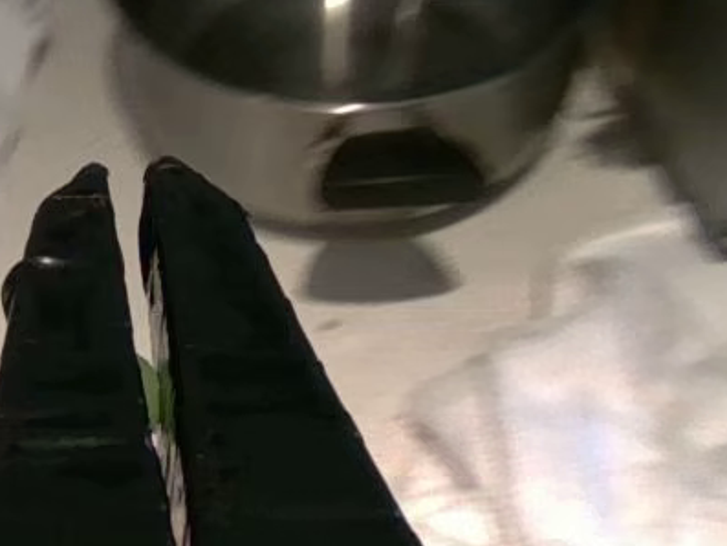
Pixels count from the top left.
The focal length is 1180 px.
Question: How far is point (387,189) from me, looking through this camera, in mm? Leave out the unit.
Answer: 497

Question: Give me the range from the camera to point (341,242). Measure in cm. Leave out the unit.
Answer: 56.0

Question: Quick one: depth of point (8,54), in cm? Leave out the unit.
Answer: 59.2

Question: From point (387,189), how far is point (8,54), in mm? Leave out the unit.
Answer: 227

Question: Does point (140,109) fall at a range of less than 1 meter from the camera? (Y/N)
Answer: Y

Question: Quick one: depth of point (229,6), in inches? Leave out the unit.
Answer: 23.0

